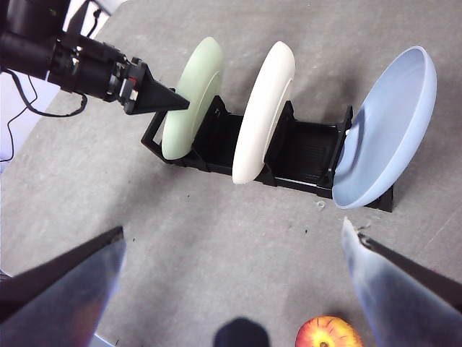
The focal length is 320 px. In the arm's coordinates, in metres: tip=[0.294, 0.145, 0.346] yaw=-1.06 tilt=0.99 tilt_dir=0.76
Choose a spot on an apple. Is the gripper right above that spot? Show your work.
Apple: pixel (328, 335)
Going straight down, the gripper lands at: (322, 327)
Error right in the image ≈ 0.006 m
Error up in the image ≈ -0.007 m
Image right, in the arm's axes = (cos(yaw), sin(yaw)) = (cos(-1.06), sin(-1.06)) = (0.489, -0.872)
Image up, in the arm's axes = (-sin(yaw), cos(yaw)) = (0.872, 0.489)
Move = error right * image right + error up * image up = 0.006 * (0.489, -0.872) + (-0.007) * (0.872, 0.489) = (-0.003, -0.009) m
New position = tip + move = (0.294, 0.145) + (-0.003, -0.009) = (0.291, 0.136) m
Distance to move = sqrt((-0.003)^2 + (-0.009)^2) = 0.009 m
Lined up (within 0.02 m)? 0.009 < 0.02, so yes
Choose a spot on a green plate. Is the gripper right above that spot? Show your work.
Green plate: pixel (193, 95)
Going straight down, the gripper lands at: (322, 327)
Error right in the image ≈ -0.121 m
Error up in the image ≈ 0.277 m
Image right, in the arm's axes = (cos(yaw), sin(yaw)) = (cos(-1.06), sin(-1.06)) = (0.489, -0.872)
Image up, in the arm's axes = (-sin(yaw), cos(yaw)) = (0.872, 0.489)
Move = error right * image right + error up * image up = -0.121 * (0.489, -0.872) + 0.277 * (0.872, 0.489) = (0.182, 0.241) m
New position = tip + move = (0.294, 0.145) + (0.182, 0.241) = (0.476, 0.386) m
Distance to move = sqrt(0.182^2 + 0.241^2) = 0.302 m
Lined up (within 0.02 m)? 0.302 >= 0.02, so no
